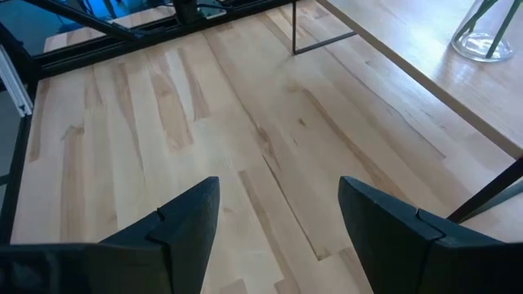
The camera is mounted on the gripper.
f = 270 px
Determine whether the vase @ <485, 33> is within 20 centimeters of the end-effector fingertips. True or false?
Answer:
false
